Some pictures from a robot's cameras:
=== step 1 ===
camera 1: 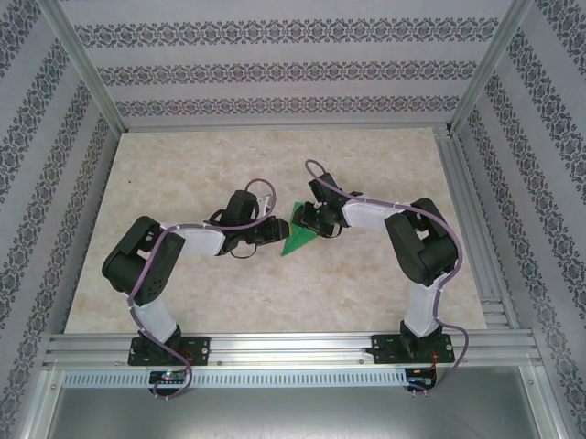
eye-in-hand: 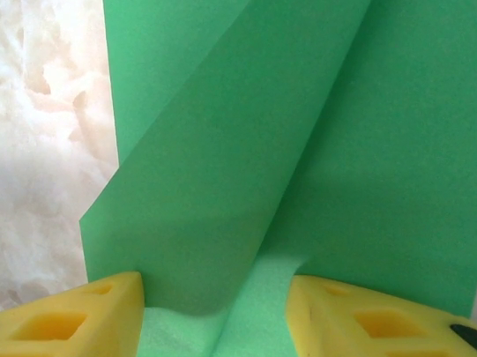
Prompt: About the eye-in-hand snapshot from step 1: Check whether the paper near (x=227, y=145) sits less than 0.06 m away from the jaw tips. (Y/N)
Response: Y

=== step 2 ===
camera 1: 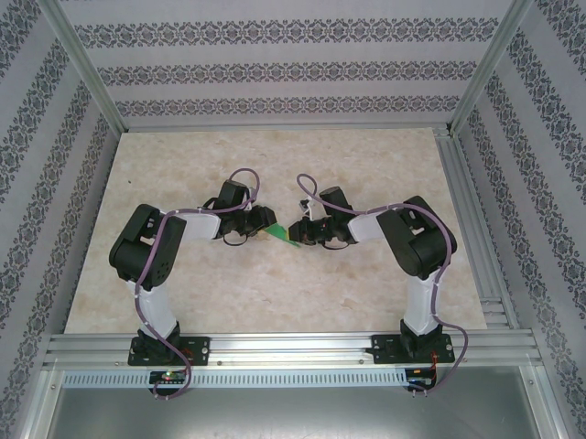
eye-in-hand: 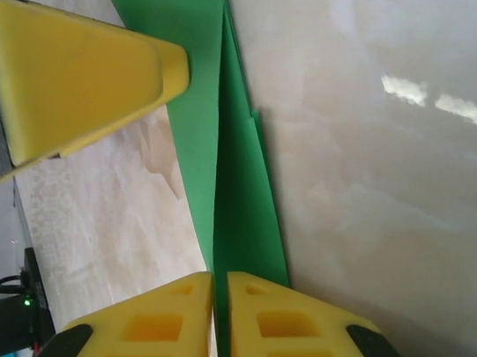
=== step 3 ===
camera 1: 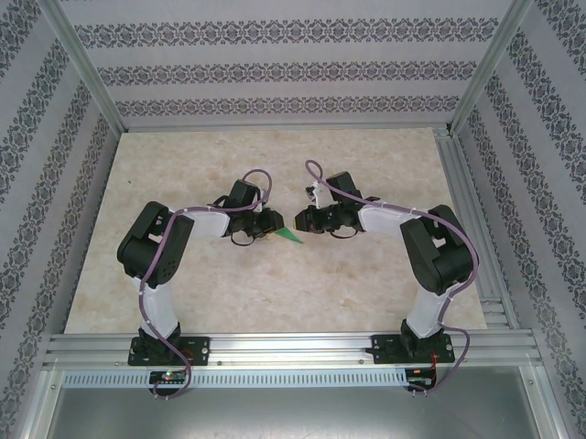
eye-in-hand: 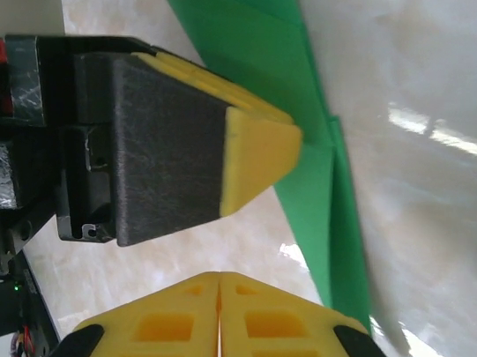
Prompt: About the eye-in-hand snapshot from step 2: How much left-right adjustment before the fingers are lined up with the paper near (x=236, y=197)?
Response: 0.005 m to the right or so.

